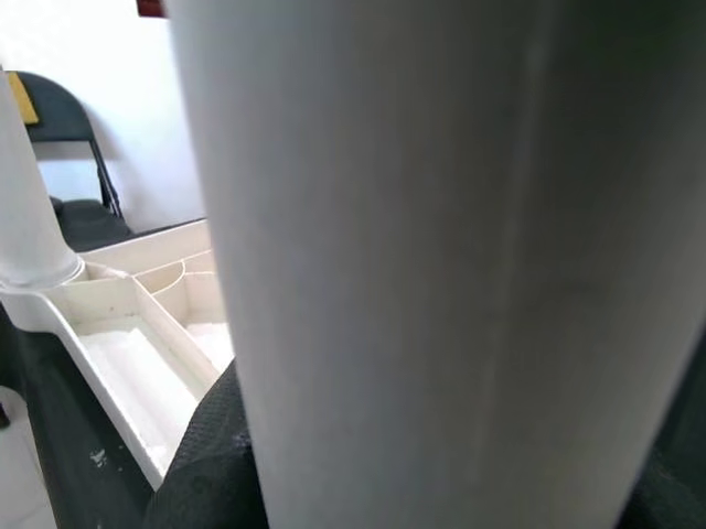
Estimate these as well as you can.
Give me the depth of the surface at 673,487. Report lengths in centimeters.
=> 6.1cm.
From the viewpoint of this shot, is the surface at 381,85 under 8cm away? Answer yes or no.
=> Yes.
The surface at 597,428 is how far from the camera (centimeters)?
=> 5.7cm.
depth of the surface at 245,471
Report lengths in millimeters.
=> 61mm.
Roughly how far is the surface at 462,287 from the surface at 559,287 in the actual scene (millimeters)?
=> 11mm.
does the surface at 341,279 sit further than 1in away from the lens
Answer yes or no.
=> Yes.
